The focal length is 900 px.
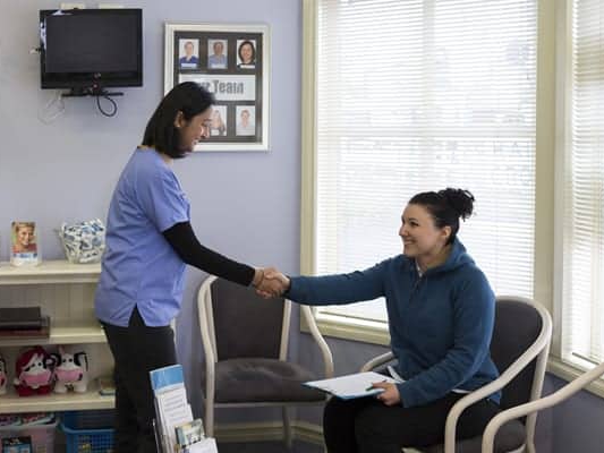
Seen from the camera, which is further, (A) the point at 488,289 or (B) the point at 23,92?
(B) the point at 23,92

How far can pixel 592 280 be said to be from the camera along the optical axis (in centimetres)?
322

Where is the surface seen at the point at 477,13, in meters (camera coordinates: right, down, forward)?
(0.69, -0.84, 3.56)

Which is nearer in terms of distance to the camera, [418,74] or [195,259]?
[195,259]

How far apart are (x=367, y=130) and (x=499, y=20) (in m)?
0.72

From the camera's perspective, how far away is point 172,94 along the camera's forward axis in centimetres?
283

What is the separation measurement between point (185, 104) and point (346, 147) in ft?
4.12

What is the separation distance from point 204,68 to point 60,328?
4.19ft

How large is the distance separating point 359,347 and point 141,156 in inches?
61.4

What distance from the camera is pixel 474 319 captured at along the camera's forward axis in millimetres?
2781

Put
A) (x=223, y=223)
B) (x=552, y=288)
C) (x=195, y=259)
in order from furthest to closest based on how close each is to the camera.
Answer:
(x=223, y=223), (x=552, y=288), (x=195, y=259)

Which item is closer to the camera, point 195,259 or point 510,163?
point 195,259

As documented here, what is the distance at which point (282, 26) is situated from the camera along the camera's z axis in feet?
13.1

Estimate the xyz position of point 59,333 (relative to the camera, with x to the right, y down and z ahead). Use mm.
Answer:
(-991, 438, 3679)

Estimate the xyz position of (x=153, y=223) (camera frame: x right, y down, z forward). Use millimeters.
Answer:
(-459, -9, 2784)

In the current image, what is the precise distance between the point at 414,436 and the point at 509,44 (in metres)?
1.59

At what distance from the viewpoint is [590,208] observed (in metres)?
3.22

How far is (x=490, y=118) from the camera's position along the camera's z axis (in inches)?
140

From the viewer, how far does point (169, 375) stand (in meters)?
2.20

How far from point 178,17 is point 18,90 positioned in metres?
0.76

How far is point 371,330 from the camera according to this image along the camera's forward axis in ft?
12.7

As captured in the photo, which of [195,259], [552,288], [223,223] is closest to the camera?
[195,259]

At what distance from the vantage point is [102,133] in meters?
3.92
